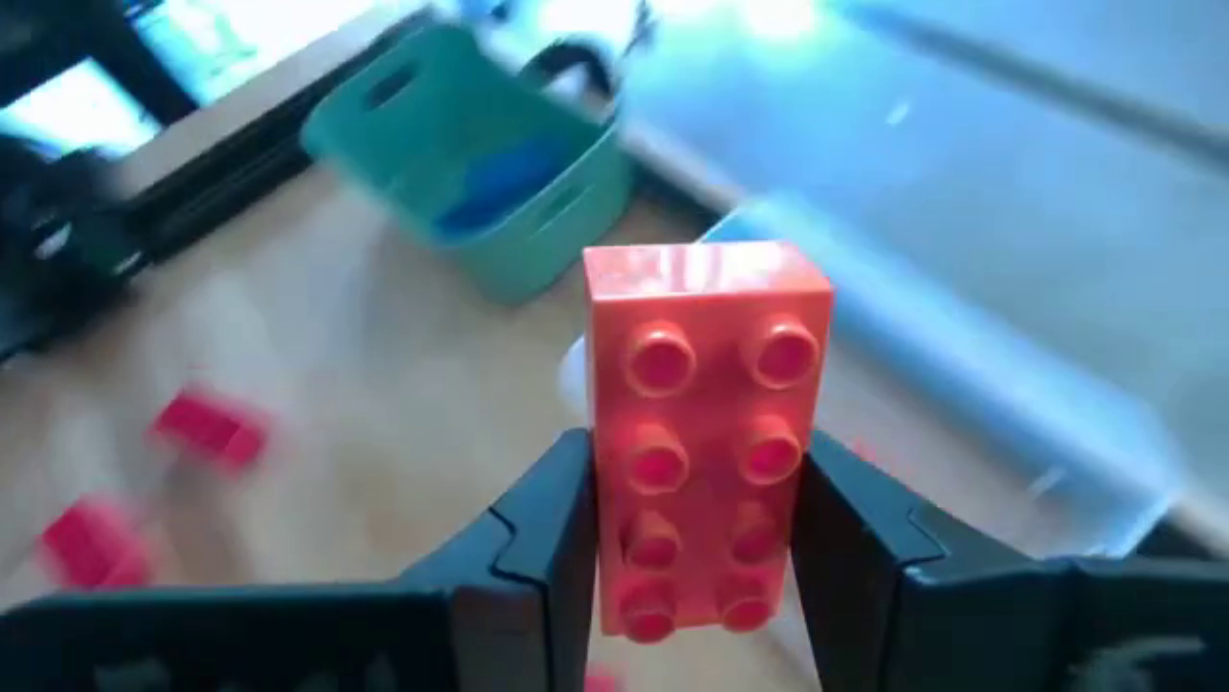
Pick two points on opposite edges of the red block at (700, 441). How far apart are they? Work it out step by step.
Real size ≈ 3.1 cm
Endpoints: (594, 446), (809, 436)
Apparent size = √((809 − 594)² + (446 − 436)²) = 215 px
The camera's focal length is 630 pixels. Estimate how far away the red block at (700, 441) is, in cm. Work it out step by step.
Distance from the camera = focal length × real size / apparent size = 630 × 3.1 / 215 = 9.1 cm
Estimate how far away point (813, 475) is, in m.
0.086
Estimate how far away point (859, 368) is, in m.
0.334
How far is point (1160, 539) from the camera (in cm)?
26.1
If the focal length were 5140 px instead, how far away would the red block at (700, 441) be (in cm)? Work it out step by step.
Distance from the camera = focal length × real size / apparent size = 5140 × 3.1 / 215 = 74.1 cm
